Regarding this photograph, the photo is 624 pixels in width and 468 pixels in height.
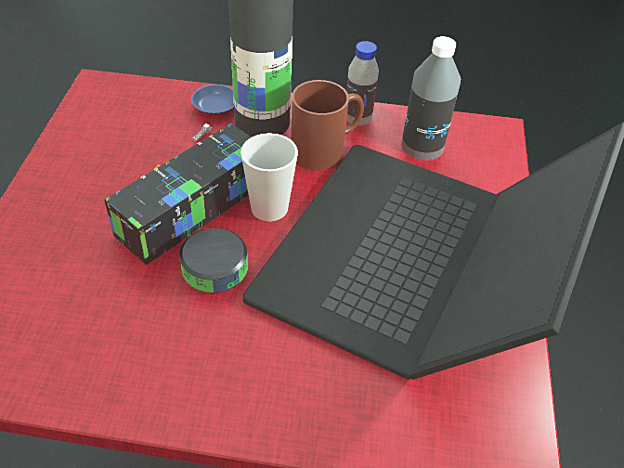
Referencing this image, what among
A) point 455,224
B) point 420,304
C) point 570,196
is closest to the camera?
point 570,196

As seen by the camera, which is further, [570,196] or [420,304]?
[420,304]

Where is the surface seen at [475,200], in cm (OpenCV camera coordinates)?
(23.0, -4.8, 97.3)

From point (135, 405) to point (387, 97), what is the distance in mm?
1650

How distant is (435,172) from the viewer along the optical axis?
3.307 feet

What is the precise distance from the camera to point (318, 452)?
72.5 centimetres

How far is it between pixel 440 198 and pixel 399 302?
0.197m

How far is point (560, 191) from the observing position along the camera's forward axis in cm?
81.8

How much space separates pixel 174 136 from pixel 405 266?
42.0 centimetres

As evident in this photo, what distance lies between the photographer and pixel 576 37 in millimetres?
2492

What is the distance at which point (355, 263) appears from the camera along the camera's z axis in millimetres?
884

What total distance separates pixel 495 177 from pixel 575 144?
1.205 m

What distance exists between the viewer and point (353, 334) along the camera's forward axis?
2.664ft

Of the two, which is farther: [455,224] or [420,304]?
[455,224]

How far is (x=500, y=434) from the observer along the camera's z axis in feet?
2.460

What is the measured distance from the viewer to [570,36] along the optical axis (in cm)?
249.5

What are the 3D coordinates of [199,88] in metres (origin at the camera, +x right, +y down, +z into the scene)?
(-0.184, -0.237, 1.114)

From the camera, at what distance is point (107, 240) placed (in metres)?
0.909

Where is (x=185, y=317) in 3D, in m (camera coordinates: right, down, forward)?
(-0.155, 0.101, 0.832)

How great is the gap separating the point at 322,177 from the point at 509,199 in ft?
0.864

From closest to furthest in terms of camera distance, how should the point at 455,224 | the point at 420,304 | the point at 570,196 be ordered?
the point at 570,196 < the point at 420,304 < the point at 455,224

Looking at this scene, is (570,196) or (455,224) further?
(455,224)

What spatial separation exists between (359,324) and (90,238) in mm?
378
